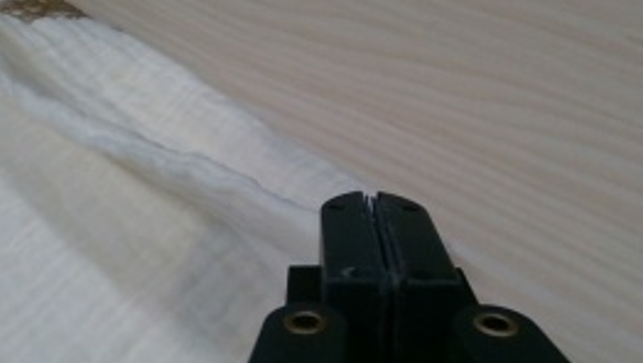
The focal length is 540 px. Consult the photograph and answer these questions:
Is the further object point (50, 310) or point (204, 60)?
point (204, 60)

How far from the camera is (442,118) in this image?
0.713 feet

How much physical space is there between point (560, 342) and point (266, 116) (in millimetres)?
136

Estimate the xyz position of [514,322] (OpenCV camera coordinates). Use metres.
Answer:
(0.025, 0.019, 0.070)

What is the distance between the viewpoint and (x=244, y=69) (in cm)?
24.2

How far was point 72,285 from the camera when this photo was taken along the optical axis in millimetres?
175

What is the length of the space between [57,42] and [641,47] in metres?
0.27

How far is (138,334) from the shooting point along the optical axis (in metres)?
0.16

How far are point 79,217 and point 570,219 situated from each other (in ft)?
0.57

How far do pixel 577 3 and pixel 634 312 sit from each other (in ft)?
0.54

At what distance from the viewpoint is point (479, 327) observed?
0.07 m

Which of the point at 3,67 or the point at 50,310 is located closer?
the point at 50,310

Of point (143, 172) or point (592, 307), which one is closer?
point (592, 307)

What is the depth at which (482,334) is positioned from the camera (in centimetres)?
6.7

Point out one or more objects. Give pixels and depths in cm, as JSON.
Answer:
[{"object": "small brown tag", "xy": [40, 6], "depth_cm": 27.2}]

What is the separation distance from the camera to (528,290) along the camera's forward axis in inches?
6.62

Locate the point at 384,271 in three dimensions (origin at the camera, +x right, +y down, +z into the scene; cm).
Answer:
(0.9, 1.4, 8.0)

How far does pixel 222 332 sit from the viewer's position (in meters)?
0.16
